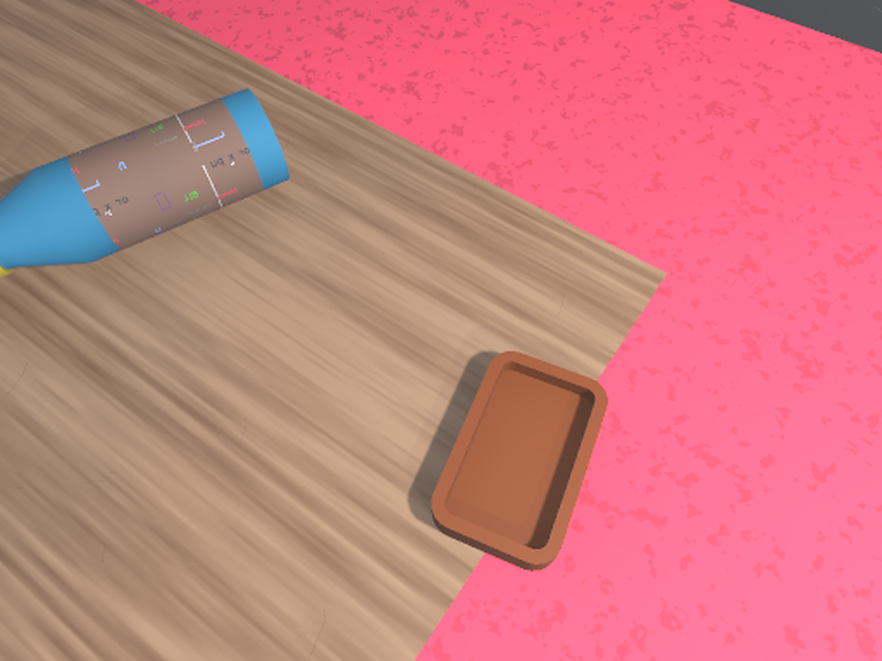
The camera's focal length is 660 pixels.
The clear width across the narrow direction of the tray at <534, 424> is 0.04 m.
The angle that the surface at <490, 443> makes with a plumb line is 90°.
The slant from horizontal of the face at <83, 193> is 34°.
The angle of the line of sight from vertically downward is 30°.
